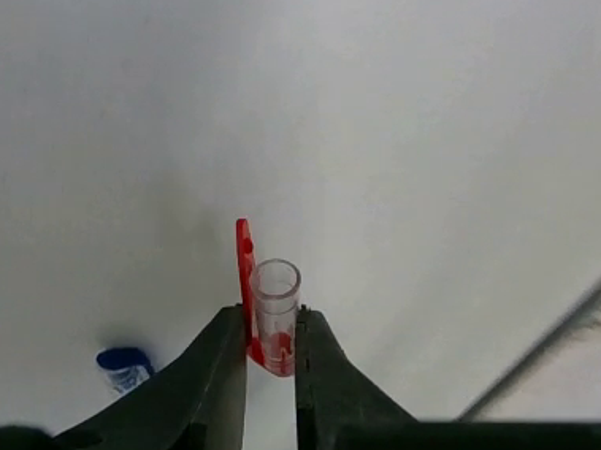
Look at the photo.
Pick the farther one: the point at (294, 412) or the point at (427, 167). the point at (294, 412)
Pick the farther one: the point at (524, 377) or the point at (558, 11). the point at (524, 377)
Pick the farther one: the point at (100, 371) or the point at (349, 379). the point at (100, 371)
